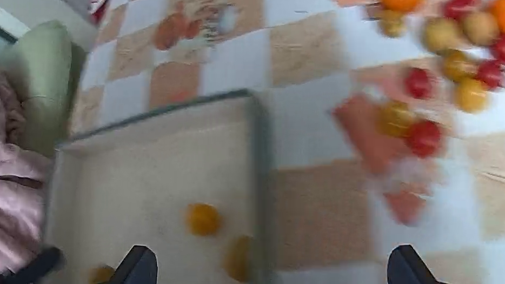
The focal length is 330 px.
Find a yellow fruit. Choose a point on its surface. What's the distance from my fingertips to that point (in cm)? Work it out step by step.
Where the fingertips would meet: at (273, 253), depth ≈ 12.9 cm
Yellow fruit: at (202, 218), depth ≈ 20.8 cm
Forward = object depth - fingertip depth = 20.8 - 12.9 = 7.9 cm
Right of the fingertips ≈ -4.5 cm
Down from the fingertips ≈ 0.0 cm
Straight-line distance = √(forward² + right² + down²) = √(7.9² + (-4.5)² + 0.0²) = 9.1 cm
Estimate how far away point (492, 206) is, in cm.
16.4
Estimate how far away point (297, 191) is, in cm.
21.5
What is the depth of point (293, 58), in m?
0.25
